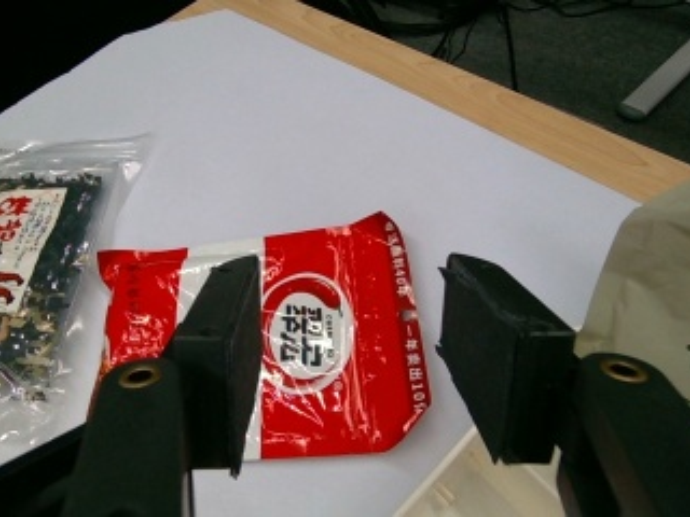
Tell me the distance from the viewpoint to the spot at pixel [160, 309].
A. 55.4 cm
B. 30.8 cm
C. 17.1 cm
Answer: B
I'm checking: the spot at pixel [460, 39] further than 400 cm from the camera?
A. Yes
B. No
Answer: B
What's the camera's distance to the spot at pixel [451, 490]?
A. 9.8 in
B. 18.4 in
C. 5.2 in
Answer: A
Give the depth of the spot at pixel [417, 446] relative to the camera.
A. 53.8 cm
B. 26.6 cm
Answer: B
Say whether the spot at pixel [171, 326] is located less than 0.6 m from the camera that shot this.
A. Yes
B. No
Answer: A
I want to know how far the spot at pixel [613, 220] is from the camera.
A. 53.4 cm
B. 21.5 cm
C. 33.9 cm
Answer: C
